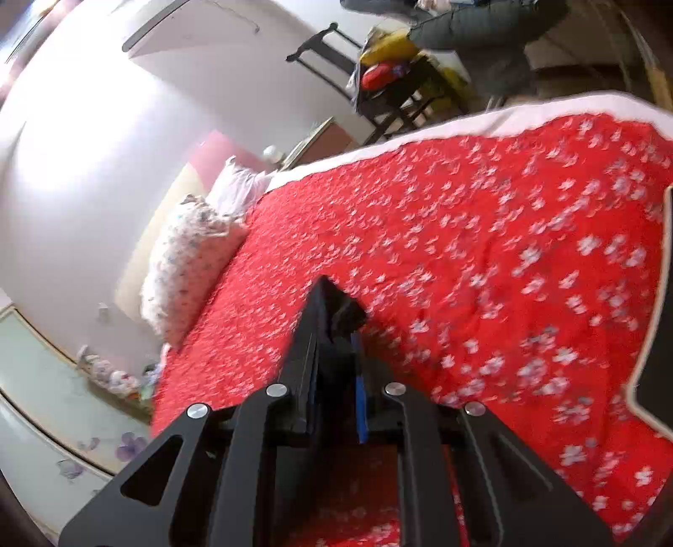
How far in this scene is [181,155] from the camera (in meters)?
1.378

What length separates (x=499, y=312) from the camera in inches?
5.10

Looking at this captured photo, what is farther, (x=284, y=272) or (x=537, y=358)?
(x=284, y=272)

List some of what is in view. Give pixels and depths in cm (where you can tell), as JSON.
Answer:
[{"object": "bedspread", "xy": [463, 252], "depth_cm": 18.2}, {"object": "pants", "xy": [347, 311]}, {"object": "pillow", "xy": [189, 261], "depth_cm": 93.3}]

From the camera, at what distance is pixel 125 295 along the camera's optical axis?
1.401 metres

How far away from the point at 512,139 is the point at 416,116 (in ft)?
4.240

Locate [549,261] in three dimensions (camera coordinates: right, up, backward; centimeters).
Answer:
(12.7, 0.8, -11.6)

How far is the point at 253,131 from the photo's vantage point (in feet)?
4.916

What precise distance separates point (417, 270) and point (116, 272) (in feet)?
6.722

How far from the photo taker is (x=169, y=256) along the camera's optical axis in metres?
0.932

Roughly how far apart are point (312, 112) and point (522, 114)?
1.727 m

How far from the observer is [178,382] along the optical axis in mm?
769

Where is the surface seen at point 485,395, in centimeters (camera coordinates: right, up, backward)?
(8.0, -6.5, -11.1)

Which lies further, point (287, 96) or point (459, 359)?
point (287, 96)

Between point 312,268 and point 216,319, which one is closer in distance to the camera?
point 312,268

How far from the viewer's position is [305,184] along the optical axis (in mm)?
748

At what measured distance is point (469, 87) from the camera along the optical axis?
1056 mm

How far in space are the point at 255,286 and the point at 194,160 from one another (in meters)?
1.337
